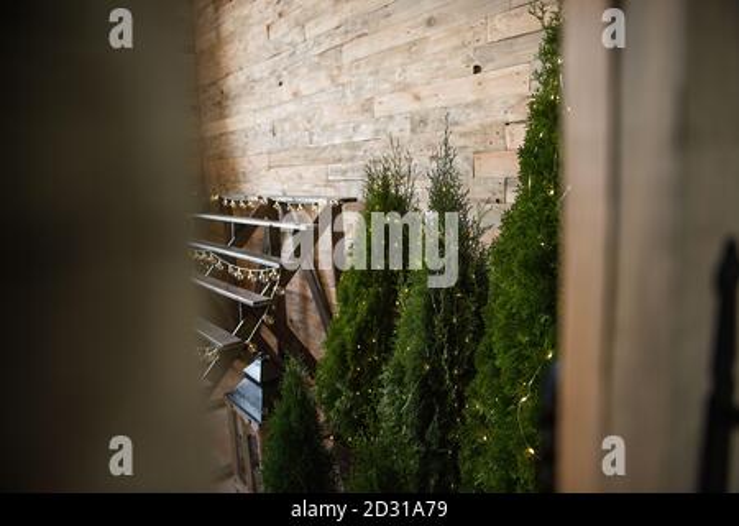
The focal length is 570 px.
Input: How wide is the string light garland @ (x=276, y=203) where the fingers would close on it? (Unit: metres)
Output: 0.06 metres.
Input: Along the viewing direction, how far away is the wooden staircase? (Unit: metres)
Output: 3.72 metres.
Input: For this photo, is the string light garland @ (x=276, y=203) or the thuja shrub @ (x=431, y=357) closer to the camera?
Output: The thuja shrub.
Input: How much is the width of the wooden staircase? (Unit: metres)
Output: 0.80 metres.
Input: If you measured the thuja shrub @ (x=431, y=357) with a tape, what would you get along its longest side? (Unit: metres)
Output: 1.50 metres.
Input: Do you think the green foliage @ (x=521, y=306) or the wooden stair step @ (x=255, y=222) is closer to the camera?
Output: The green foliage.
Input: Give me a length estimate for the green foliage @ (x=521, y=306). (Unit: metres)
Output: 1.70 metres.
